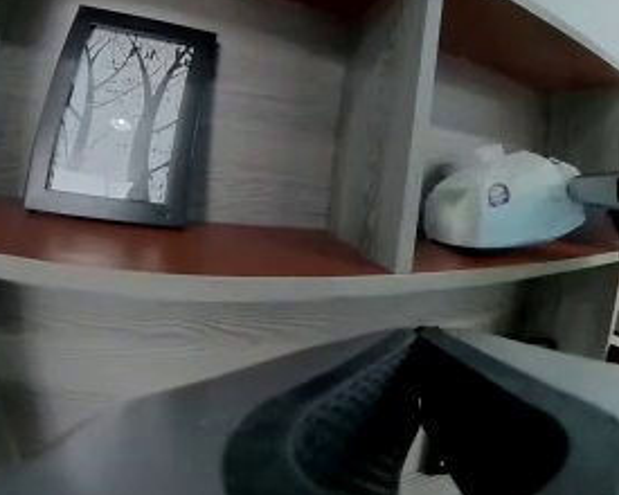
What's the distance to the point at x=122, y=246 from the camera position? I need it in cm. Number only.
Answer: 19.3
I wonder if the point at x=572, y=309 is further away from the camera than the point at x=350, y=262. Write 1 for yes and 0 for no.
Answer: 1
Give me the depth of the point at x=214, y=210. I need it in cm. Number only.
Answer: 29.0
farther from camera: the point at x=568, y=34 than the point at x=372, y=379? Write 1 for yes and 0 for no.
Answer: 1
Depth of the point at x=602, y=298 from the viewer? I need it in cm. Number only.
Answer: 31.4
